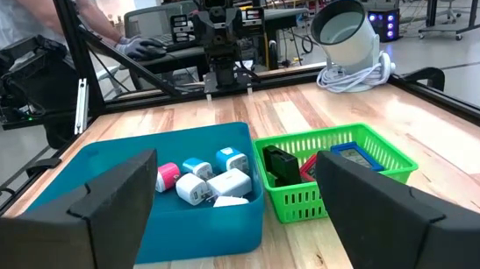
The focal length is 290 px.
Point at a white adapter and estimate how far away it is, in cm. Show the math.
Pixel: (231, 184)
Edge pixels: (212, 194), (248, 177)
Apparent span = sqrt((248 - 212)^2 + (194 - 177)^2) = 40 px
Physical span ≈ 5.0 cm
Distance from the camera = focal length * physical span / apparent span = 290 * 5.0 / 40 = 36.2 cm
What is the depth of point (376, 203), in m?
0.07
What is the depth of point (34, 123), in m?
0.77
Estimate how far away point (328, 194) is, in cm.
9.6
